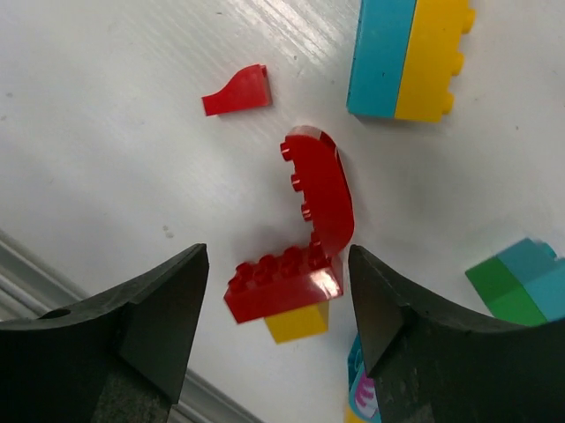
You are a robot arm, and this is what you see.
lens-to-point at 508,185 distance - 7.1 inches
Distance (the point at 441,174, the point at 26,41) - 9.1 inches
measured depth of the point at 26,41 - 7.2 inches
distance from camera to the point at 511,144 - 6.8 inches
depth reading for the point at 500,295 - 6.7 inches
camera depth of the point at 441,174 - 7.1 inches
depth reading for the point at 64,195 - 8.4 inches
the point at 313,253 depth estimate - 7.4 inches
